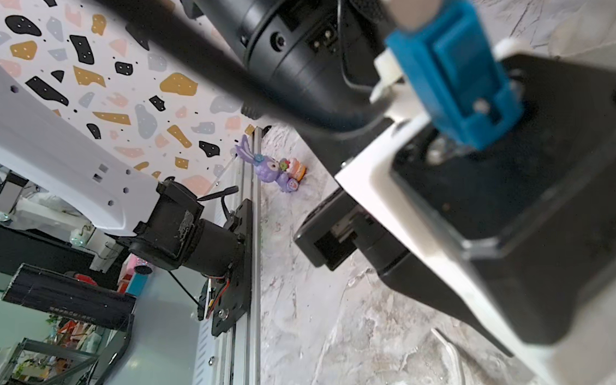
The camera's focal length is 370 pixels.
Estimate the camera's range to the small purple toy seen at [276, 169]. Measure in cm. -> 49.0cm, roughly.
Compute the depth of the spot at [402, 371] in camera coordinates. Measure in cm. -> 23.5cm or so.
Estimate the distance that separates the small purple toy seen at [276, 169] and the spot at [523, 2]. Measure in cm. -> About 32.3cm, straight-line.
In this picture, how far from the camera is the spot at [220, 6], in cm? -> Approximately 13.9cm.
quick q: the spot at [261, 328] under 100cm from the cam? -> yep
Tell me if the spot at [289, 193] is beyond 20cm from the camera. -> yep
